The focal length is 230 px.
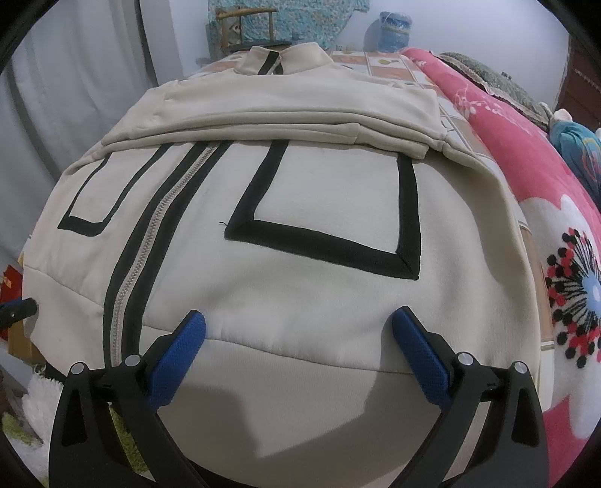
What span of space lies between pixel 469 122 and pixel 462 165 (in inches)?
7.27

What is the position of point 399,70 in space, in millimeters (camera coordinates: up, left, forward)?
(409, -233, 373)

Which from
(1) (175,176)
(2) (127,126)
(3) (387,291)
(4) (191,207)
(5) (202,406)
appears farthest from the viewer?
(2) (127,126)

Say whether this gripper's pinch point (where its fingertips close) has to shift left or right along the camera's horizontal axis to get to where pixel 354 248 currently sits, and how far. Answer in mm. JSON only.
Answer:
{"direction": "right", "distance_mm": 30}

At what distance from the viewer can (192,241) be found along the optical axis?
0.417ft

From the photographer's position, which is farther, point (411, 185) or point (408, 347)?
point (411, 185)

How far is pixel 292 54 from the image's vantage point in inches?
11.16

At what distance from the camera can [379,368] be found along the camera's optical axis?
9.0 cm

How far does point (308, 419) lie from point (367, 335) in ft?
0.16

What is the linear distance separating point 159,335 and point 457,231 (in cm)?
19.3

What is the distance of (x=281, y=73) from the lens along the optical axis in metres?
0.30

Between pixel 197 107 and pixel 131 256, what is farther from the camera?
pixel 197 107

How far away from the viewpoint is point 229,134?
187mm

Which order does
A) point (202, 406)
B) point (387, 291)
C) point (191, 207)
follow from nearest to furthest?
point (202, 406) → point (387, 291) → point (191, 207)

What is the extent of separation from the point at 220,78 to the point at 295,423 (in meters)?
0.46

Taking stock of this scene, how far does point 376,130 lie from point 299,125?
0.07m

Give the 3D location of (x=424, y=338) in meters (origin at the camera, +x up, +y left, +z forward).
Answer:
(-0.037, -0.051, 0.079)

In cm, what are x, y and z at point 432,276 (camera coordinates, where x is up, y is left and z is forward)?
(-1.6, -7.7, 11.5)

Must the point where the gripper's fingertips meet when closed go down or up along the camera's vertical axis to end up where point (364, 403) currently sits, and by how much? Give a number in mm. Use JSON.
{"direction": "down", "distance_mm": 33}

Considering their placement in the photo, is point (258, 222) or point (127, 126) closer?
point (258, 222)

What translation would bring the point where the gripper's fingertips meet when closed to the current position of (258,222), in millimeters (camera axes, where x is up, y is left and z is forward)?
(51, 23, 0)

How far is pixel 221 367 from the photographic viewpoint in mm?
94

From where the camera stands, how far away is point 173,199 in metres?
0.15

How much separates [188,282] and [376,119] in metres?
0.19

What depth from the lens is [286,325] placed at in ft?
0.34

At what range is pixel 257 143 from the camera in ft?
0.62

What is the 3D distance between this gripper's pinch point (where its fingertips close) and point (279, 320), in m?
0.03
